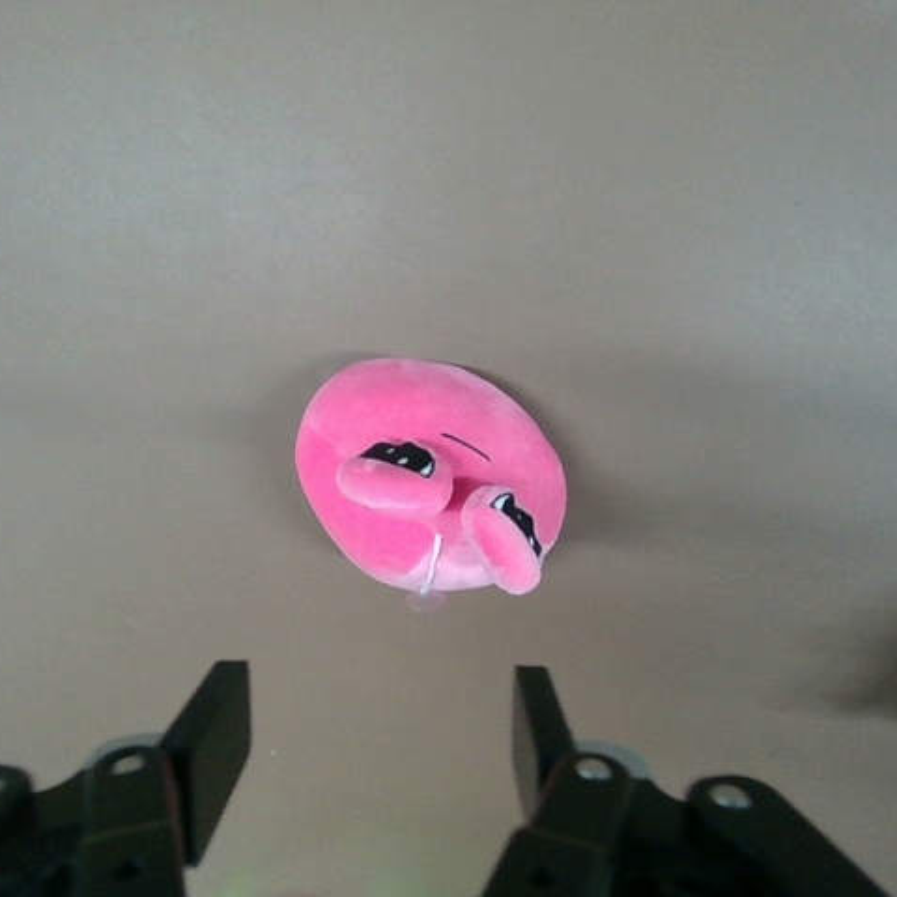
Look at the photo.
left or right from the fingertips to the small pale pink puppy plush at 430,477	right
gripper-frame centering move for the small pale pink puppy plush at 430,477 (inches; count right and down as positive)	(0.5, -1.3)
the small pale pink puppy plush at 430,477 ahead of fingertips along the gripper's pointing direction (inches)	8.8
